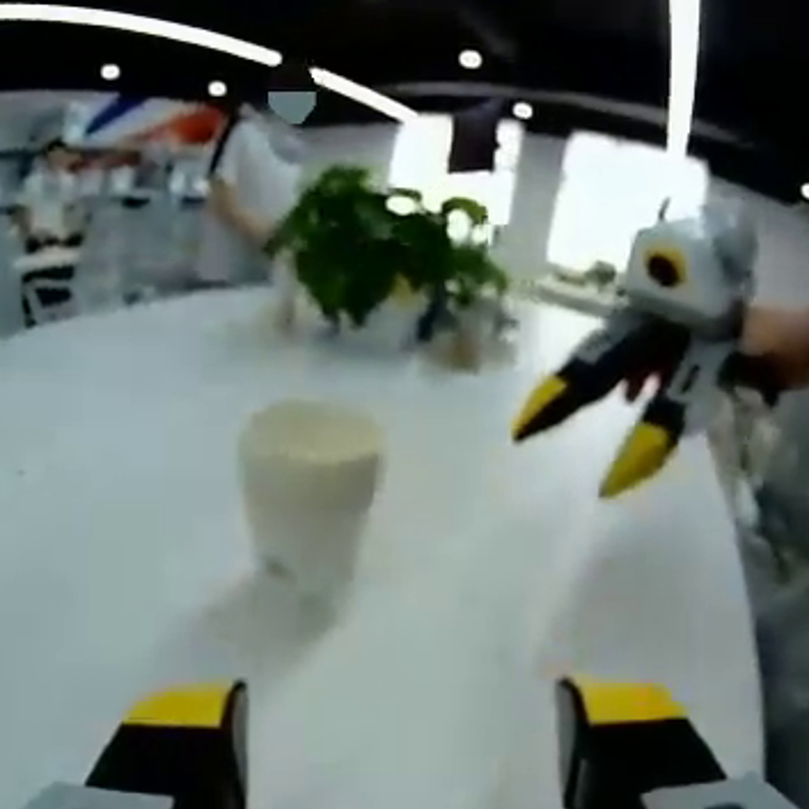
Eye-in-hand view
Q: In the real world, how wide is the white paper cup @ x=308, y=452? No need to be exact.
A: 6 cm.
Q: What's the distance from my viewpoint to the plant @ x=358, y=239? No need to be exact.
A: 64 cm.
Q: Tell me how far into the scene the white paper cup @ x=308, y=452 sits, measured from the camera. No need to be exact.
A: 22 cm.
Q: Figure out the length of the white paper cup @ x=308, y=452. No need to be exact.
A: 10 cm.
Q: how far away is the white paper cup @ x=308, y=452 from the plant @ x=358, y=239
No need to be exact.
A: 53 cm.
